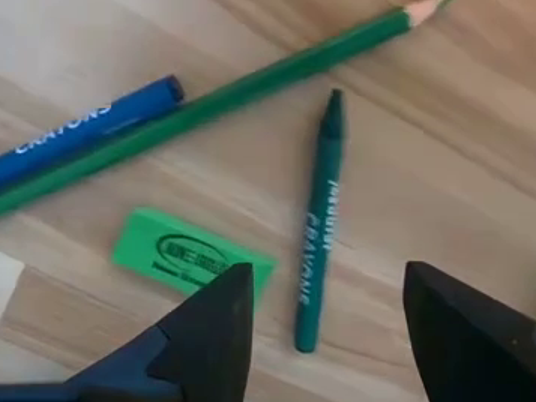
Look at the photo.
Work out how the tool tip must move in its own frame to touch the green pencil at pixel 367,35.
right 1.2 cm, up 5.1 cm, forward 4.9 cm

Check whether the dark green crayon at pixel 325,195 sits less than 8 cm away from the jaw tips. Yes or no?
yes

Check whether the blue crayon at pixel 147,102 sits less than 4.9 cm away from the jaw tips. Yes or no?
no

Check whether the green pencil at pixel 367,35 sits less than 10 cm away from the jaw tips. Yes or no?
yes

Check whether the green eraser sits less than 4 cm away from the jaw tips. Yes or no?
no

